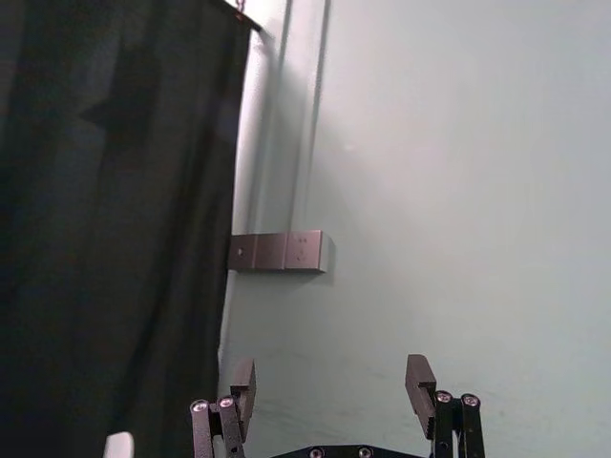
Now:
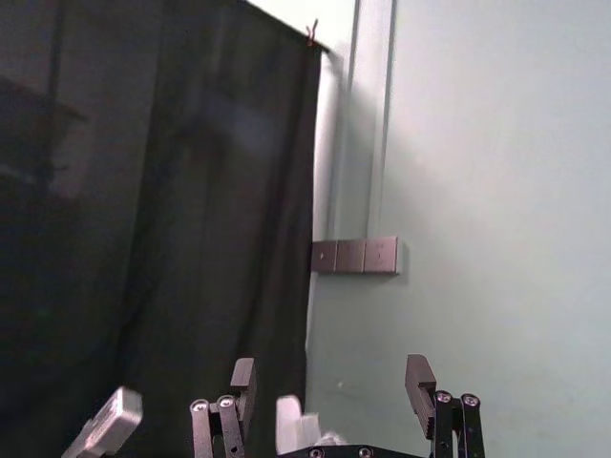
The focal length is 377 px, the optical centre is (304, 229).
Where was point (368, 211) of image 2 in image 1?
[294, 202]
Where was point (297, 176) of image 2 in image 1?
[217, 161]
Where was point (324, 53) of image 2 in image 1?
[254, 31]
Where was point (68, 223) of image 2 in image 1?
out of view
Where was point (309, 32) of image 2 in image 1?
[238, 5]
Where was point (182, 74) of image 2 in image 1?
[74, 28]
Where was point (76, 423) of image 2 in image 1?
out of view
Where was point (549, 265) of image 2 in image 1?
[479, 262]
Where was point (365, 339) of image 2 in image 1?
[284, 345]
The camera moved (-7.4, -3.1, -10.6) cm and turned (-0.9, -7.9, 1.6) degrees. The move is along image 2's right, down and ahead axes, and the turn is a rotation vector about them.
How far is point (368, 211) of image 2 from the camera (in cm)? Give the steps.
In image 1: (294, 202)
Lens distortion: small
With the camera's turn undone = (294, 202) rotated by (0.9, 7.9, -1.6) degrees = (345, 195)
Disparity in x = 345 - 368 = -23 px
Pixels from centre = 345 - 304 = 41 px
Depth = (focal length × move right - pixels from centre × move ahead) / disparity = (377 × (-7.4) - 41 × (-10.6)) / (-23) = (-2789.8 - (-434.6)) / (-23) = -2355.2 / (-23) = 102.4 cm
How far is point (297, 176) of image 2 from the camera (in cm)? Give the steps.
In image 1: (217, 161)
Lens distortion: small
With the camera's turn undone = (217, 161) rotated by (0.9, 7.9, -1.6) degrees = (268, 158)
Disparity in x = 268 - 297 = -29 px
Pixels from centre = 268 - 304 = -36 px
Depth = (focal length × move right - pixels from centre × move ahead) / disparity = (377 × (-7.4) - (-36) × (-10.6)) / (-29) = (-2789.8 - 381.6) / (-29) = -3171.4 / (-29) = 109.4 cm
